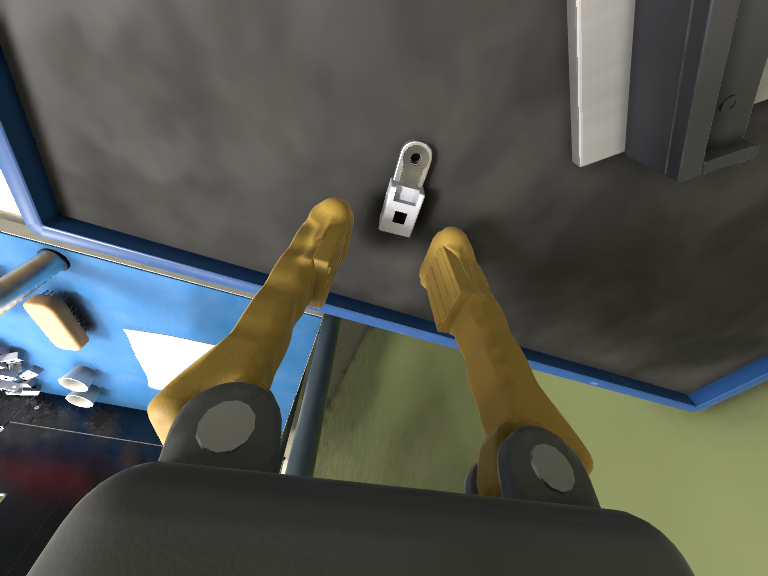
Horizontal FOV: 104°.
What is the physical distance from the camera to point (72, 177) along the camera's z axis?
0.463 ft

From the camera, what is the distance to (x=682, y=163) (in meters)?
0.095

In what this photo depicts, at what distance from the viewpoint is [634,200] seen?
142mm

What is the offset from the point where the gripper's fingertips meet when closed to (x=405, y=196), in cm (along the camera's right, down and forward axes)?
(0.7, -2.1, 0.0)

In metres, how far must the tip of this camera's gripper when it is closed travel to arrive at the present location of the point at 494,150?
0.060

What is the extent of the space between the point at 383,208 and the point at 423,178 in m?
0.022

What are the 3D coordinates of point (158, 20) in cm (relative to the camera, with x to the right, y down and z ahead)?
(-7.8, -9.2, 10.4)

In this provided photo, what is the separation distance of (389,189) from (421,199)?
0.048 ft

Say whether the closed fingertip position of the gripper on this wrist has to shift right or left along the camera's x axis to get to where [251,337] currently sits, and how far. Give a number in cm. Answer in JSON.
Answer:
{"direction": "left", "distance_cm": 3.3}

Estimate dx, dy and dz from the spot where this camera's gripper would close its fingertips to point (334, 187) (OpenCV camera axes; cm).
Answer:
(-2.5, -2.7, 0.7)

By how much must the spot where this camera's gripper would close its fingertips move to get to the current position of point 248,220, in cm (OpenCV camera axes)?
(-7.1, -1.5, 1.9)

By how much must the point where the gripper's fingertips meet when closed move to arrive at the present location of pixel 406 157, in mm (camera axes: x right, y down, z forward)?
(7, -35, -7)

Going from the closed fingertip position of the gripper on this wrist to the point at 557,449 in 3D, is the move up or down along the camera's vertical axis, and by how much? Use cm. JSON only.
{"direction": "down", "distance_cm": 5.5}

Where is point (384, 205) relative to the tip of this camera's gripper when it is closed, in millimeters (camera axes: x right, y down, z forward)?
(-2, -18, 3)

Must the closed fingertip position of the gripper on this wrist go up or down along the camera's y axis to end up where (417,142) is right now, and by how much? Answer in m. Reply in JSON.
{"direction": "up", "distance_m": 0.040}

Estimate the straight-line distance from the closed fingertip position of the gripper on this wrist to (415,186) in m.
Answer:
0.028

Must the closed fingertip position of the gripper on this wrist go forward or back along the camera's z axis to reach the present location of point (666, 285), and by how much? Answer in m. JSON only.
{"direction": "forward", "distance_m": 0.040}

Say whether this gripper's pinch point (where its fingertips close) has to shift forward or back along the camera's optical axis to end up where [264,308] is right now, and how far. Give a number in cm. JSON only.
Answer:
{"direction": "back", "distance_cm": 5.7}

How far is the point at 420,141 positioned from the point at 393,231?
0.129ft

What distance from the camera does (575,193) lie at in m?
0.140
